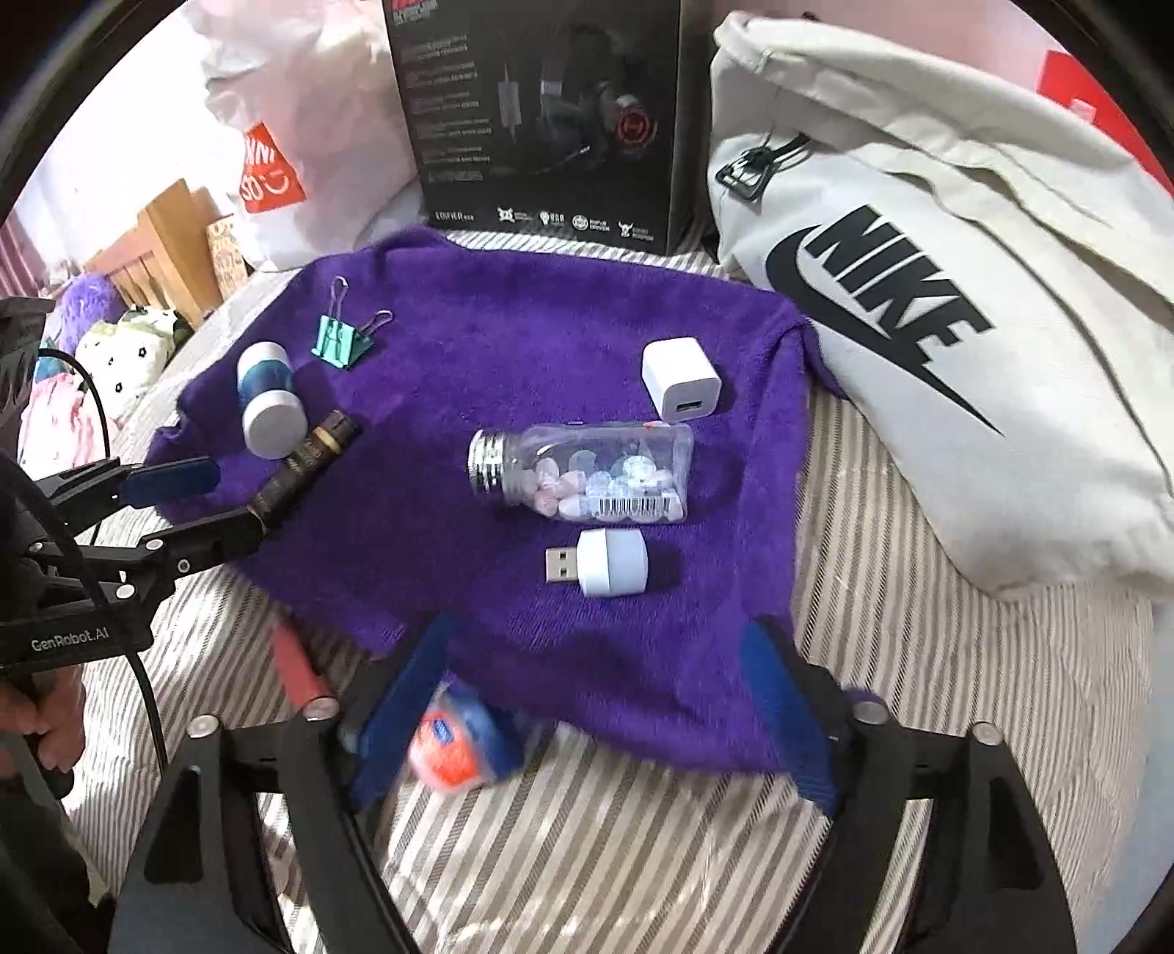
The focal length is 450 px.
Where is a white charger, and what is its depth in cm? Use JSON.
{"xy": [682, 382], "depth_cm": 18.2}
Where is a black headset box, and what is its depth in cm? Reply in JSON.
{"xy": [556, 117], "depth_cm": 21.3}
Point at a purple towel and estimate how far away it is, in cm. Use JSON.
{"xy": [495, 339], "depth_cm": 23.6}
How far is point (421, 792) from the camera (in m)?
0.131
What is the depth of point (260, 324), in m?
0.227
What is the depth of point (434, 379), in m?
0.223
